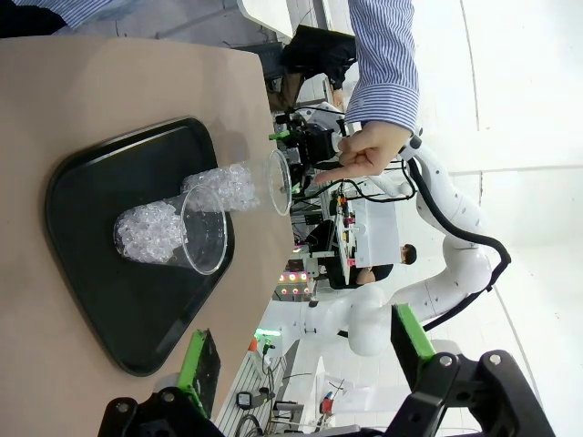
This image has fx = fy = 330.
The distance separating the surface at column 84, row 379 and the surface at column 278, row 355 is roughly 78 cm.
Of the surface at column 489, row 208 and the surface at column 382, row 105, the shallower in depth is the surface at column 382, row 105.
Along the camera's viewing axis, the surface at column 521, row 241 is 381 cm out.
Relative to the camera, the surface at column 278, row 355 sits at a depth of 99 cm.
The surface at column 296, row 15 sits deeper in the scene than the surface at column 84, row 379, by 302 cm.
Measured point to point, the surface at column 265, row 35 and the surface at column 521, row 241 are 419 cm apart.
